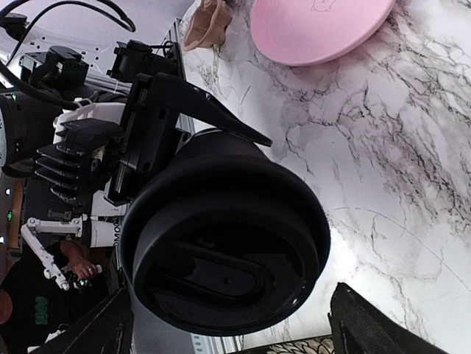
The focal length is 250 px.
To aim at the pink plate at [295, 32], where should the TCP go, across and up or down? Right: 76 mm / up: 124 mm
Find the distance between the pink plate at [295, 32] and the camera. ~256 mm
